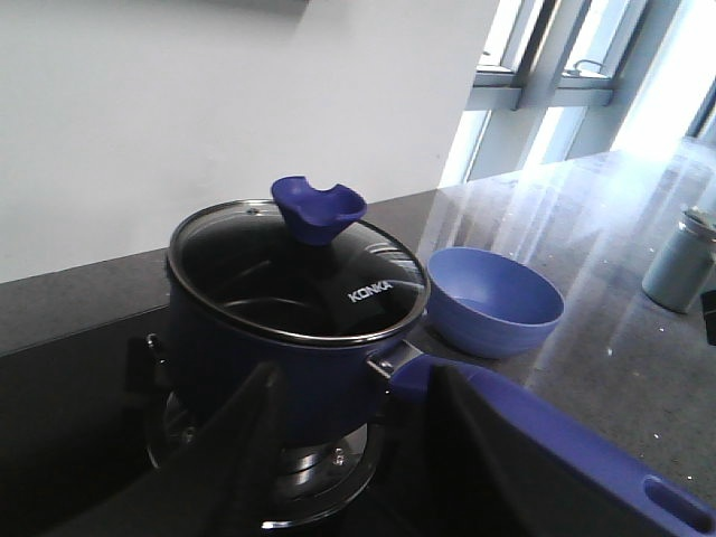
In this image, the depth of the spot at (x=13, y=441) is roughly 36.5 centimeters.
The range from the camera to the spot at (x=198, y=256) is 33.6 centimeters.
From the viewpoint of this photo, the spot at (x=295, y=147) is 68.4 centimeters away.
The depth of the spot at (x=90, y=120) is 48.3 centimeters.
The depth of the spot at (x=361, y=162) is 79.6 centimeters.
